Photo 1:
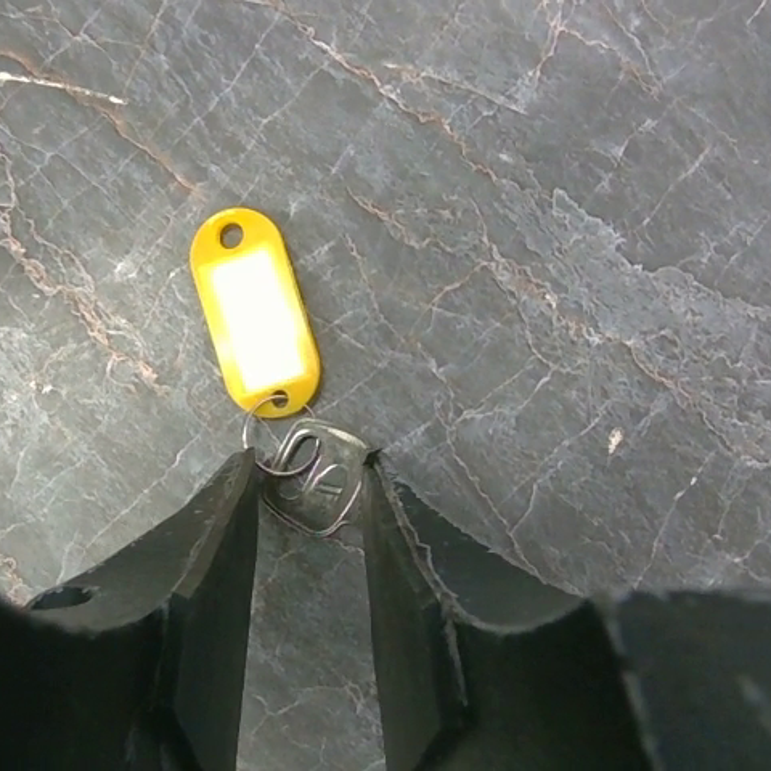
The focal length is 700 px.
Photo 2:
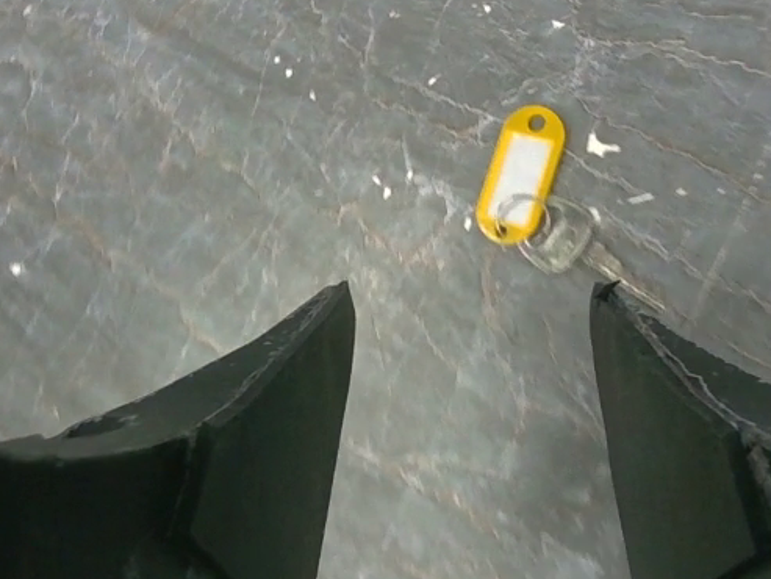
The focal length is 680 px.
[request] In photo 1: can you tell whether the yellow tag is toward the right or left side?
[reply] left
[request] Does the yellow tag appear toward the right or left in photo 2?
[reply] right
